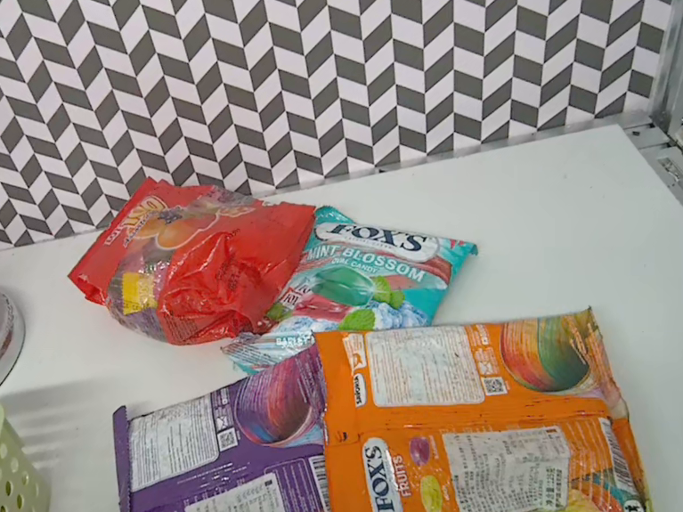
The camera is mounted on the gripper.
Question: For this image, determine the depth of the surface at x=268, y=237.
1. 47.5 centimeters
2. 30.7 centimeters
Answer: 1

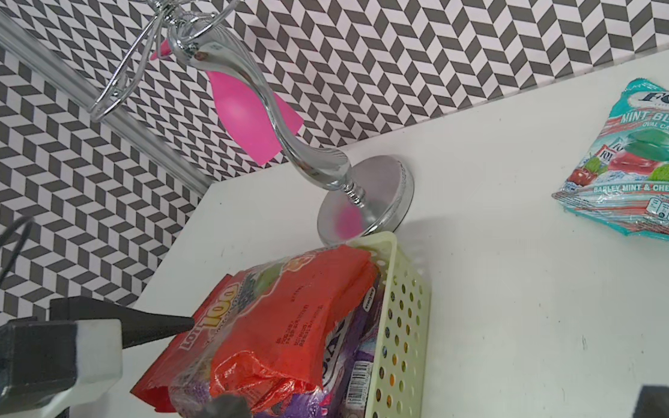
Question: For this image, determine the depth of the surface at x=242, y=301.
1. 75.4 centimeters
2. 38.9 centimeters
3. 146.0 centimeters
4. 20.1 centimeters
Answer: 2

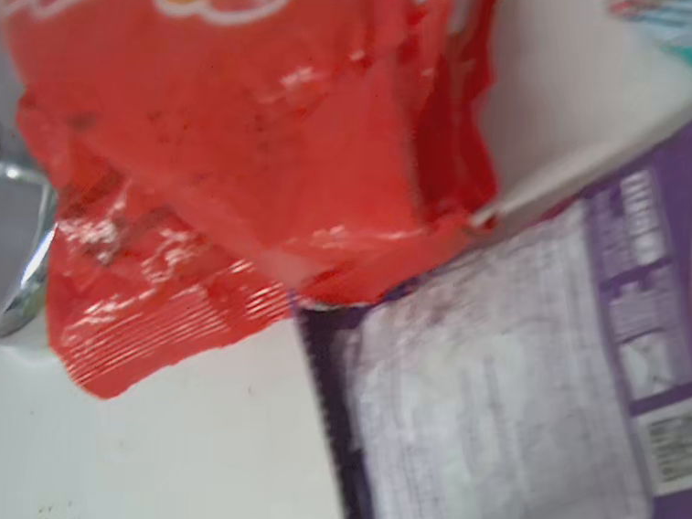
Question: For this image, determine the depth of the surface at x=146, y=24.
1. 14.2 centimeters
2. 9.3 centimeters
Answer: 1

